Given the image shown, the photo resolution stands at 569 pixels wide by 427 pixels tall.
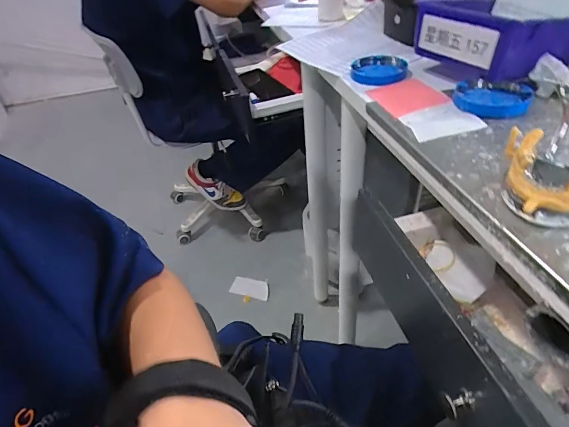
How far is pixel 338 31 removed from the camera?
697 mm

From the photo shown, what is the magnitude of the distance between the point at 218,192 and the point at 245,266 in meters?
0.31

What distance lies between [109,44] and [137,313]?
38.98 inches

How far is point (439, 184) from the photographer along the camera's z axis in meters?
0.35

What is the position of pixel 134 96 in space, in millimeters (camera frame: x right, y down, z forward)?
(-457, -356, 1118)

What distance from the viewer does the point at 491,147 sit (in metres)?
0.36

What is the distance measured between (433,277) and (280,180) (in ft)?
4.35

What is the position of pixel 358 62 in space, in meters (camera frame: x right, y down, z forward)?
(0.108, -0.221, 0.539)

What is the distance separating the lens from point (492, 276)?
41.9cm

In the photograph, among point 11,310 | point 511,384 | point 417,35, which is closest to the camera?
point 11,310

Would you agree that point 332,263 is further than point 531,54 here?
Yes

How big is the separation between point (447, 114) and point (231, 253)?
1.19 m

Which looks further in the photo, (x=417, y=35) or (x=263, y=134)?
(x=263, y=134)

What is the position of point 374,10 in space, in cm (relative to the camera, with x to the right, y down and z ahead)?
(17.1, -38.3, 69.5)

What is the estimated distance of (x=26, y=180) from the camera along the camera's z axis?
215 millimetres

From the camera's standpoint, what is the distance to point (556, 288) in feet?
0.82

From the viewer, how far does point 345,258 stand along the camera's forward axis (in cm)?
83.9

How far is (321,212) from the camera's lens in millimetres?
1103

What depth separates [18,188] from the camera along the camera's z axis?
0.20 m

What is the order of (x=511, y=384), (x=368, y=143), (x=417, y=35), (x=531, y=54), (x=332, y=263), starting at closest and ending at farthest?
1. (x=511, y=384)
2. (x=531, y=54)
3. (x=417, y=35)
4. (x=368, y=143)
5. (x=332, y=263)

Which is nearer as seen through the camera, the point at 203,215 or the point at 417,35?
the point at 417,35

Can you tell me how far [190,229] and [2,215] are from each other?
1.38 meters

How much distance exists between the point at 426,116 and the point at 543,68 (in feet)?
0.49
